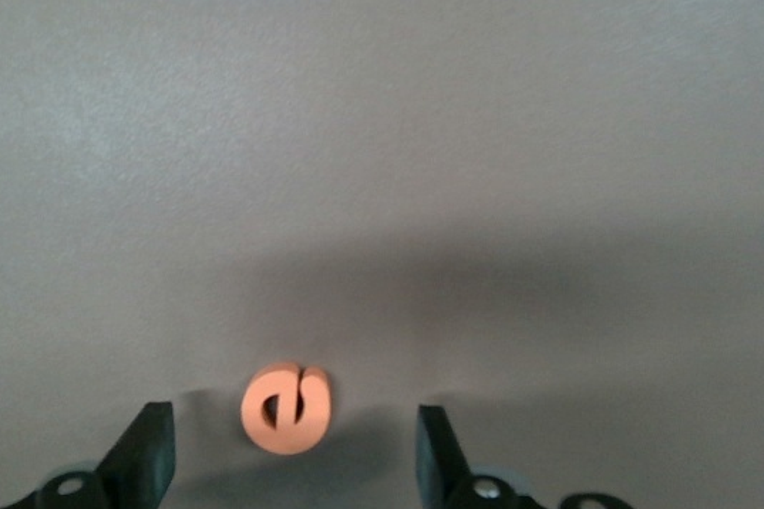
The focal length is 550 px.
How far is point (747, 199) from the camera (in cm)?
16.1
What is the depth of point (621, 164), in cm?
16.1
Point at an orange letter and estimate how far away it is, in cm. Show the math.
Position in the image: (286, 408)
Edges: (241, 408), (332, 408)
Size in pixels = 332 - 241 = 91 px
Physical size ≈ 2.7 cm
Distance = focal length * physical size / size in pixels = 550 * 2.7 / 91 = 16.3 cm
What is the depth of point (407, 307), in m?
0.164
